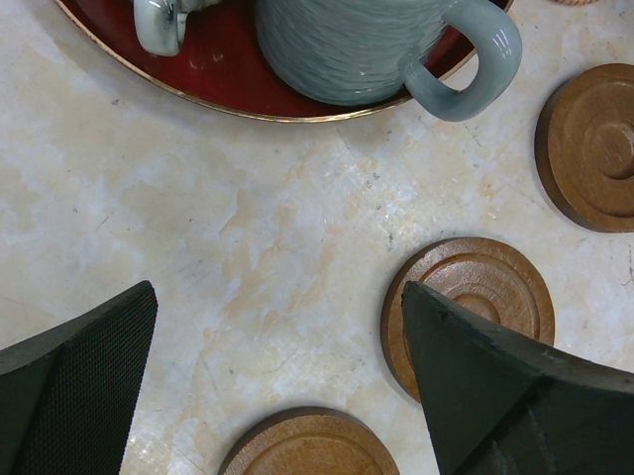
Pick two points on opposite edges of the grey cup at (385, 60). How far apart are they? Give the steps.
Physical span ≈ 12.2 cm
Edges: (266, 60), (520, 60)
Apparent span = 520 - 266 = 254 px
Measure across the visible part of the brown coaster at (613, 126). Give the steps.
Physical span ≈ 10.9 cm
Edges: (613, 64), (613, 232)
Apparent span = 232 - 64 = 168 px
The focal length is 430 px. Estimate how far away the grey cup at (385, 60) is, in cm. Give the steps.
Depth = focal length × physical span / apparent span = 430 × 12.2 / 254 = 20.7 cm
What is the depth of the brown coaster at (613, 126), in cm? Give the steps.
Depth = focal length × physical span / apparent span = 430 × 10.9 / 168 = 27.9 cm
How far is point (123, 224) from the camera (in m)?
0.236
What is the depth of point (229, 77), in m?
0.242
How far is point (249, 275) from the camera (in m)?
0.245
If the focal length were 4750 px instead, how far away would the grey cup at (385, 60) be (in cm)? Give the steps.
Depth = focal length × physical span / apparent span = 4750 × 12.2 / 254 = 228.1 cm
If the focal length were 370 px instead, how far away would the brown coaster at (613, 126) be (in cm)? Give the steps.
Depth = focal length × physical span / apparent span = 370 × 10.9 / 168 = 24.0 cm
